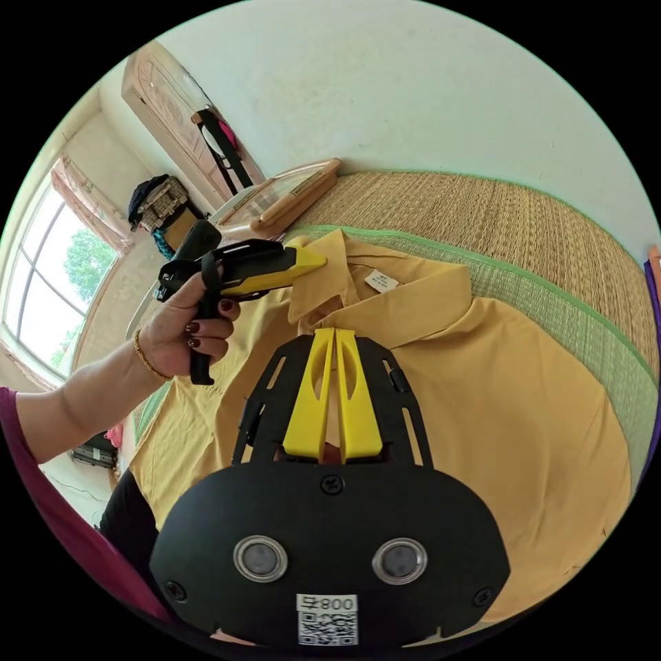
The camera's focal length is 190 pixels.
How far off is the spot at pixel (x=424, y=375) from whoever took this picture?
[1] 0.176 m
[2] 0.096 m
[1] 0.176 m
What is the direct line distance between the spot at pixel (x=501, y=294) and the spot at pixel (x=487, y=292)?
0.021 m.
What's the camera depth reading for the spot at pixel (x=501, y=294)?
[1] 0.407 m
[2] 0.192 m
[2] 0.192 m
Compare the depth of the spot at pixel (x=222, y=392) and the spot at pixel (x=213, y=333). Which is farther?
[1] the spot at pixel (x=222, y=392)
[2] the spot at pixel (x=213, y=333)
[1] the spot at pixel (x=222, y=392)
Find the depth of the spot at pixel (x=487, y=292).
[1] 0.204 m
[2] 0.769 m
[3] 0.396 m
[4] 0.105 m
[1] 0.204 m
